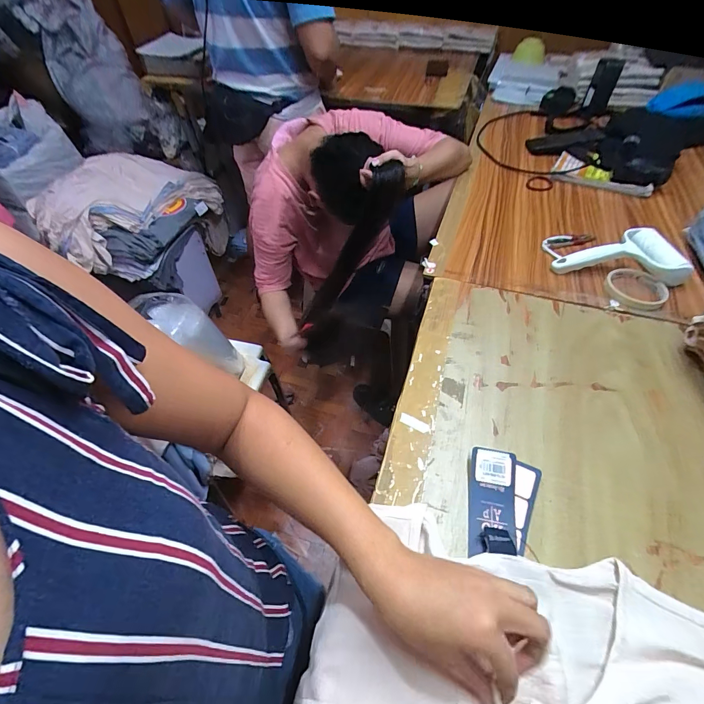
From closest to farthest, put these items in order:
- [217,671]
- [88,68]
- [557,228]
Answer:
[217,671] < [557,228] < [88,68]

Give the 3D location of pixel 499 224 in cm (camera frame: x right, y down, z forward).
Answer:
(29.3, -25.2, 71.7)

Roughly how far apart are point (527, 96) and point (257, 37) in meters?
0.850

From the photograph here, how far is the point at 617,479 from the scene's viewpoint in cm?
38.3

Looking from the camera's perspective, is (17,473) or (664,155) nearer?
(17,473)

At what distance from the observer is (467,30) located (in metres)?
1.770

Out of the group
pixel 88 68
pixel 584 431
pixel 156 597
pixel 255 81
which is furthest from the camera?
pixel 88 68

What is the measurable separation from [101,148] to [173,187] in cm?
118.1

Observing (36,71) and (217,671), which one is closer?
(217,671)

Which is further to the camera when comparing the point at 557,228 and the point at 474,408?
the point at 557,228

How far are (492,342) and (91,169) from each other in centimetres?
159.4

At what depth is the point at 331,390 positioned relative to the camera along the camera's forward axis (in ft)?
4.974

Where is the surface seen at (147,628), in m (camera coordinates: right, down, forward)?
(-0.087, 0.118, 0.155)

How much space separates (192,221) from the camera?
57.55 inches

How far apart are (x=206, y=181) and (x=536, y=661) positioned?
5.695ft

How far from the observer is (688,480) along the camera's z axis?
381 mm

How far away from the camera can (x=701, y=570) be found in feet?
1.080

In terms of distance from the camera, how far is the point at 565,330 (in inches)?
19.98

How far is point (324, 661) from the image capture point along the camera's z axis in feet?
0.948

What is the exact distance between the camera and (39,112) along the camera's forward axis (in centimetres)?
160.7

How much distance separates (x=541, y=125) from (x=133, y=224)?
51.92 inches

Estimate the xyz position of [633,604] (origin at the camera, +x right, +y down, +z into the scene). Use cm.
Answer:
(23.9, 21.4, 30.8)

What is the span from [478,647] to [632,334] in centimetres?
47.2
